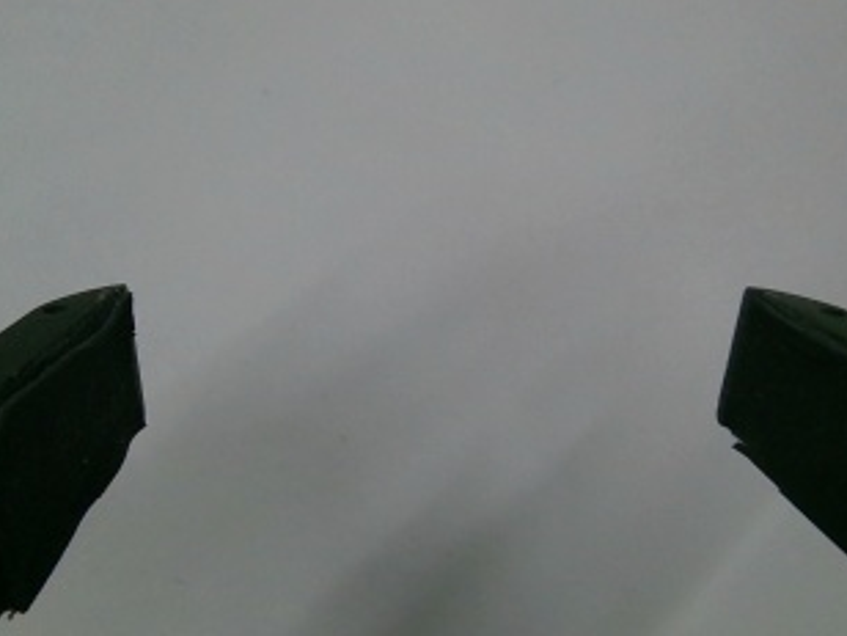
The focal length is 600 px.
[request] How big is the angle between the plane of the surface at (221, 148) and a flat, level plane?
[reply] 0 deg.
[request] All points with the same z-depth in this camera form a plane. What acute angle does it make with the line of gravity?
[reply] 61 deg.
